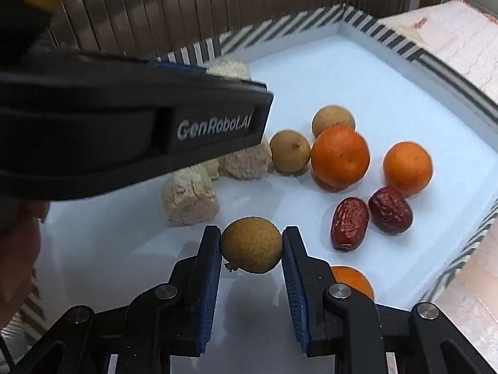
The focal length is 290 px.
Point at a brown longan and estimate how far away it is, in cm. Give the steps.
Position in the image: (251, 244)
Edge pixels: (252, 217), (252, 273)
Size in pixels = 273 − 217 = 56 px
Physical size ≈ 2.2 cm
Depth = focal length × physical size / size in pixels = 290 × 2.2 / 56 = 11.4 cm
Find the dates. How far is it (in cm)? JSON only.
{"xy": [348, 217], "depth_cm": 13.8}
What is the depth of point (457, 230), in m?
0.137
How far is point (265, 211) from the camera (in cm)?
15.9
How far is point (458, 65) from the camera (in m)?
0.248
